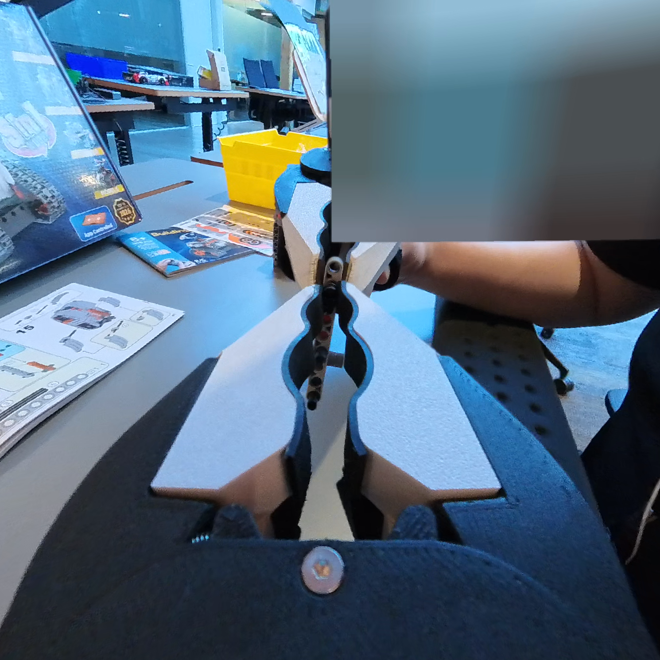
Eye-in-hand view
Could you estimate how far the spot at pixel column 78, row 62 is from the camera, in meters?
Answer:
2.239 meters
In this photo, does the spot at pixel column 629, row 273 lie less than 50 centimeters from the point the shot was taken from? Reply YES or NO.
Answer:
YES
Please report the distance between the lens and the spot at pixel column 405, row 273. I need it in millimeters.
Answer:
331 millimeters
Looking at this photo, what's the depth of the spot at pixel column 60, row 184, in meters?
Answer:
0.364 meters
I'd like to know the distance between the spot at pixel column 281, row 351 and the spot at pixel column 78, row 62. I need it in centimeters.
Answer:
316.2 centimeters
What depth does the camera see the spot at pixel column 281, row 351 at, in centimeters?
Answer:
9.7 centimeters
